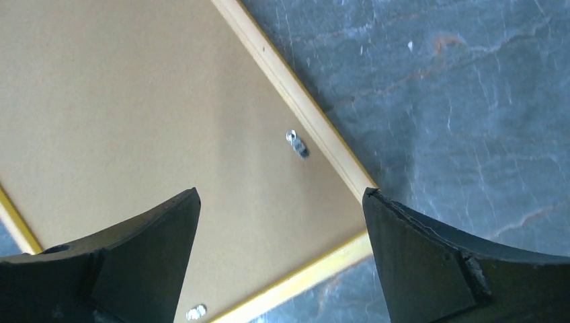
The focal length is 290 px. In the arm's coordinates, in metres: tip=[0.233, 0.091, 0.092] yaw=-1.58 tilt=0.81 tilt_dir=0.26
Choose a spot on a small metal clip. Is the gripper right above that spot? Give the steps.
Small metal clip: pixel (294, 139)
Where the gripper would land: (310, 171)
Offset right in the picture ~ -0.013 m
Offset up in the picture ~ 0.025 m
Picture right, in the arm's axes = (cos(yaw), sin(yaw)) = (cos(-1.58), sin(-1.58)) = (-0.009, -1.000)
Picture up, in the arm's axes = (-sin(yaw), cos(yaw)) = (1.000, -0.009)
Move = offset right * picture right + offset up * picture up = -0.013 * (-0.009, -1.000) + 0.025 * (1.000, -0.009) = (0.025, 0.013) m
Target = tip + move = (0.233, 0.091) + (0.025, 0.013) = (0.258, 0.104) m
Distance to move = sqrt(0.025**2 + 0.013**2) = 0.028 m
Lined up (within 0.02 m)? 0.028 >= 0.02, so no
